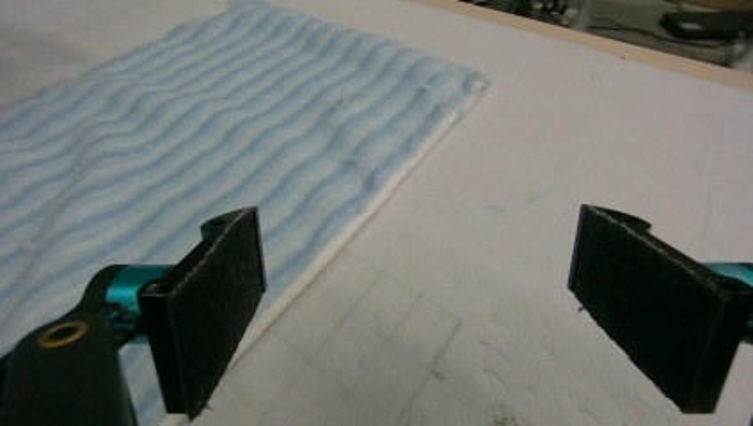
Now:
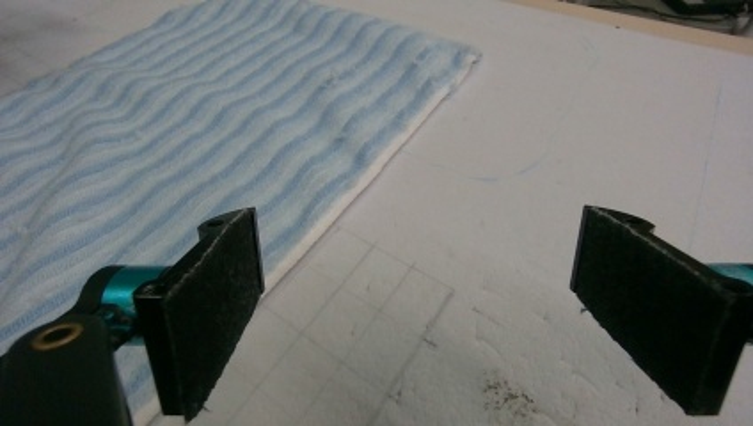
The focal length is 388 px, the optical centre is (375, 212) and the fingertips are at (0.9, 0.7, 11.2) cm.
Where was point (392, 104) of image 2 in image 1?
[401, 127]
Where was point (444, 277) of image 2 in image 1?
[452, 307]
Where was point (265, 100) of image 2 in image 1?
[275, 119]
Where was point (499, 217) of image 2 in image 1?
[507, 247]
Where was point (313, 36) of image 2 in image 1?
[323, 55]
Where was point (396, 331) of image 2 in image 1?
[404, 361]
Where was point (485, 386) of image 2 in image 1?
[492, 421]
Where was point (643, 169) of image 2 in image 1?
[648, 203]
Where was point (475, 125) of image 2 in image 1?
[483, 152]
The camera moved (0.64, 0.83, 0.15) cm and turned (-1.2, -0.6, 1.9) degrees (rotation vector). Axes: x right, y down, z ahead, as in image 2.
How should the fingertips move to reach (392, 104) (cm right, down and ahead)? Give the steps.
In image 1: (401, 127)
Lens distortion: small, but the shift is too small to rely on once the turn is undone
Depth by eye: about 23.7 cm
Right of the camera = (x - centre x) * depth / focal length = (392 - 375) * 23.7 / 388 = 1.0 cm
Down from the camera = (y - centre y) * depth / focal length = (104 - 212) * 23.7 / 388 = -6.6 cm
Offset = (right, down, depth) - fingertips = (1.0, -6.6, 23.7) - (0.9, 0.7, 11.2) = (0.1, -7.3, 12.5) cm
Would the fingertips close on that exact spot? no
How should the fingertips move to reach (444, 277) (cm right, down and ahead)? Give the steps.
In image 1: (452, 307)
Lens distortion: small
Without the rotation = (452, 307) rotated by (1.2, 0.6, -1.9) degrees = (459, 296)
Parallax in y = 296 - 277 = 19 px
Pixels from centre = 296 - 212 = 84 px
Depth = (focal length * move down - pixels from centre * move ahead) / parallax = (388 * 0.83 - 84 * 0.15) / 19 = (322.04 - 12.6) / 19 = 309.44 / 19 = 16.3 cm
Right of the camera = (x - centre x) * depth / focal length = (444 - 375) * 16.3 / 388 = 2.9 cm
Down from the camera = (y - centre y) * depth / focal length = (277 - 212) * 16.3 / 388 = 2.7 cm
Offset = (right, down, depth) - fingertips = (2.9, 2.7, 16.3) - (0.9, 0.7, 11.2) = (2.0, 2.0, 5.1) cm
Would the fingertips close on that exact spot? no
